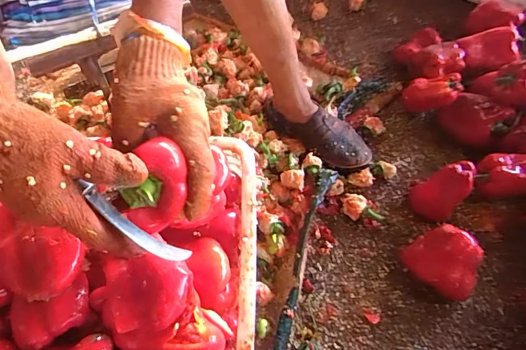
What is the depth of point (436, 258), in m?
0.580
